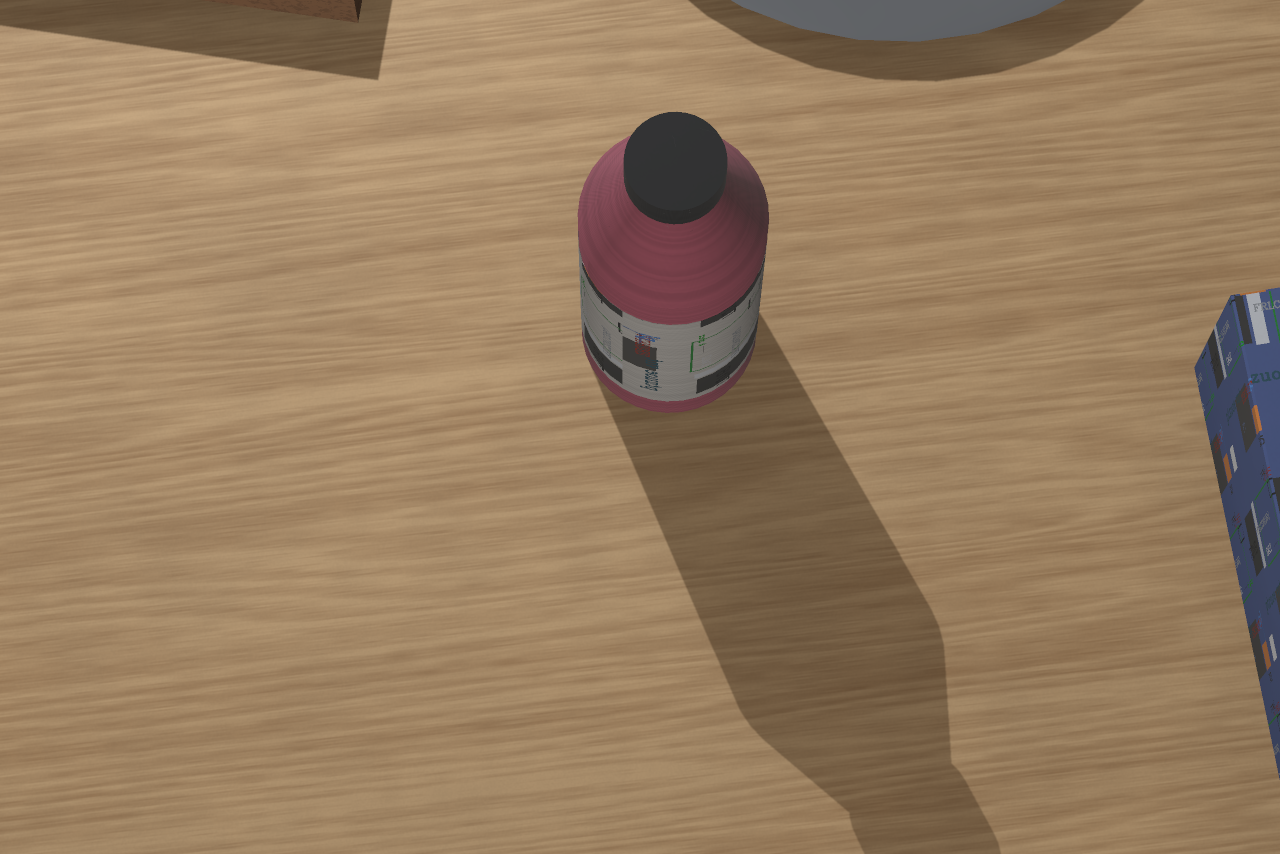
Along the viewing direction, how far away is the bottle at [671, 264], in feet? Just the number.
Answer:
4.0
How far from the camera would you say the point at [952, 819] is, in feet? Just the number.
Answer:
4.3
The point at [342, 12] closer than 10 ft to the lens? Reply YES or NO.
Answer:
YES
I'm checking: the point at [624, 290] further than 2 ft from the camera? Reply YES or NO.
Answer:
YES
